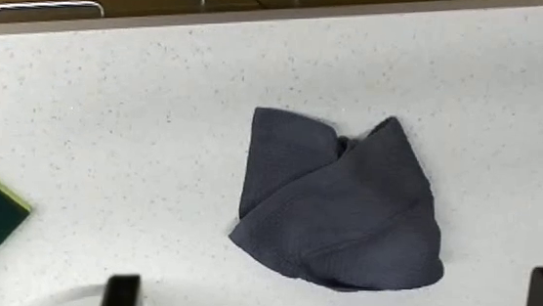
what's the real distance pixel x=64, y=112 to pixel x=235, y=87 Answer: 14.0 cm
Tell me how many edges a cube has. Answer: 12 edges
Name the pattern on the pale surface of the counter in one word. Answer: Speckled
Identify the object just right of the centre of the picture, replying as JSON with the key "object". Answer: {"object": "cloth"}
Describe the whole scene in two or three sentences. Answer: A dark grey cloth lies loosely folded on a pale, speckled countertop. A dark green item with a yellow-green edge pokes in from the left, and part of a pale rounded object shows at the bottom left. Black tips, probably the gripper's, appear at the lower left and lower right edges.
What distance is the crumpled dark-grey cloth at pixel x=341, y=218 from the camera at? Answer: 62.6 cm
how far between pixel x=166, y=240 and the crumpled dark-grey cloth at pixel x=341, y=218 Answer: 15.7 cm
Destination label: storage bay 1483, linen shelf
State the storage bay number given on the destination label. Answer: Bay 1483
